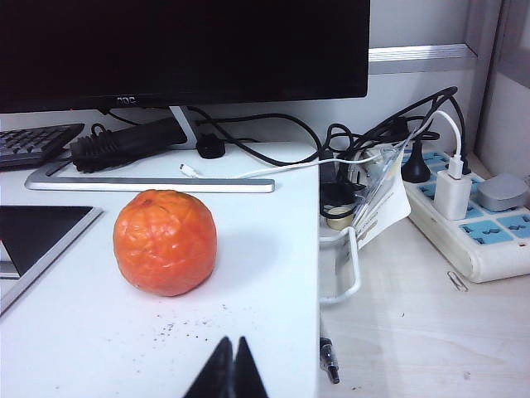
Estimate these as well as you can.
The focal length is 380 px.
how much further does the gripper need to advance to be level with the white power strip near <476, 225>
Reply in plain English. That'd be 24.0 centimeters.
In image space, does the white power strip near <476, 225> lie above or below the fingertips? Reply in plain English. The white power strip near <476, 225> appears above the fingertips in the camera image.
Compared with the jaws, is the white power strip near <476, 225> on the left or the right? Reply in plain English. Right, judging by the image.
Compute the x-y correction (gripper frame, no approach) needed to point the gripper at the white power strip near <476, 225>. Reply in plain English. The gripper should go 20.4 centimeters to the right and 13.2 centimeters down.
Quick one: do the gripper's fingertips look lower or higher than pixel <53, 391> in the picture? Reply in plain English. In the picture, the gripper's fingertips appear higher than pixel <53, 391>.
